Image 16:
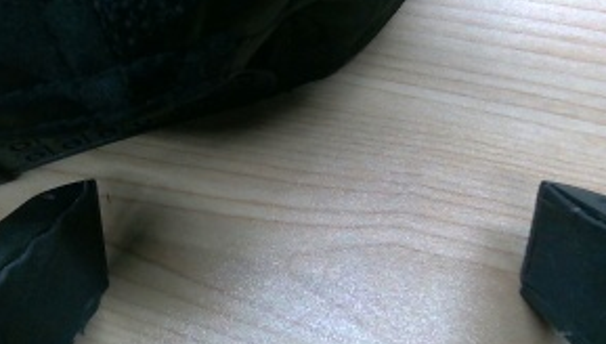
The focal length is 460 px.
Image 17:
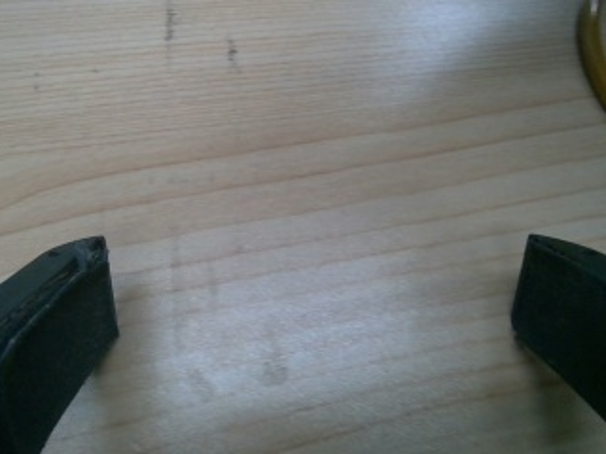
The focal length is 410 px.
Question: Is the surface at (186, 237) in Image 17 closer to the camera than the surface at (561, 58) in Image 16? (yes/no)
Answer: yes

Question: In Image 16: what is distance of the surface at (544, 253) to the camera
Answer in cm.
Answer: 8.5

